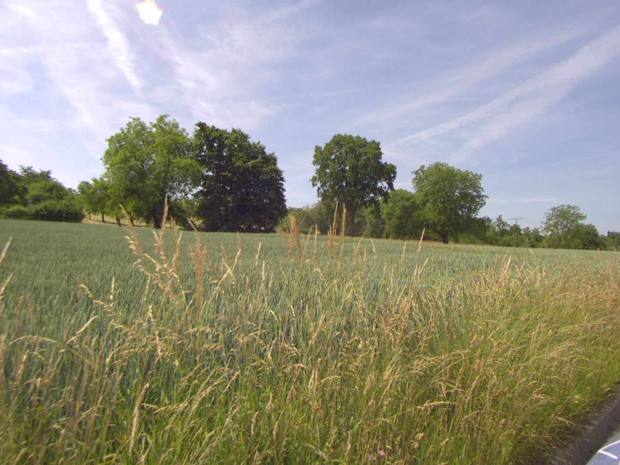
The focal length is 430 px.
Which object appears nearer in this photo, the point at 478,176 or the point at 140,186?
the point at 140,186

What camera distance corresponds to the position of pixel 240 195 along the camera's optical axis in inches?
1920

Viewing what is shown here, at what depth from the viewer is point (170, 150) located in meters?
47.3

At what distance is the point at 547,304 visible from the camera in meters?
5.29

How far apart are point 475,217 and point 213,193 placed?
5376cm

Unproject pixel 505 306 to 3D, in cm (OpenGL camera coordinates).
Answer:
(243, -89, -567)

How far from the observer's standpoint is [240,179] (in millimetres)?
49270

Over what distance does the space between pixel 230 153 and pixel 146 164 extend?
9.74 metres

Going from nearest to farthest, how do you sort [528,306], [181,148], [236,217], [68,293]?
[68,293] → [528,306] → [181,148] → [236,217]

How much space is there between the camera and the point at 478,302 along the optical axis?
5.33m

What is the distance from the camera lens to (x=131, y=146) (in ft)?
152

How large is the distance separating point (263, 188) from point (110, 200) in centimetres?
1756

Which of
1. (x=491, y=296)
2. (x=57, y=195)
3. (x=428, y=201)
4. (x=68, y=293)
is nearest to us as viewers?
(x=68, y=293)

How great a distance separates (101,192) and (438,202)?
5583 centimetres

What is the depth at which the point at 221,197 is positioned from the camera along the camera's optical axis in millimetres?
48894

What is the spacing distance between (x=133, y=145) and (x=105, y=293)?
51726mm

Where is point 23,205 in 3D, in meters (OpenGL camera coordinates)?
(-43.79, 3.93, -61.95)

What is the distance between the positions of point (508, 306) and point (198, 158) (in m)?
46.8

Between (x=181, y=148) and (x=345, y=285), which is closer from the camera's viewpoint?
(x=345, y=285)

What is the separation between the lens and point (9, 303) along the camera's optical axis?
3000mm

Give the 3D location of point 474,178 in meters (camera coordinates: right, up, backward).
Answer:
(29.47, 9.29, -81.58)

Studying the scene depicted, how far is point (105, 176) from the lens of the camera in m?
44.0

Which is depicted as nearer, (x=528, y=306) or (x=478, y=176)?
(x=528, y=306)
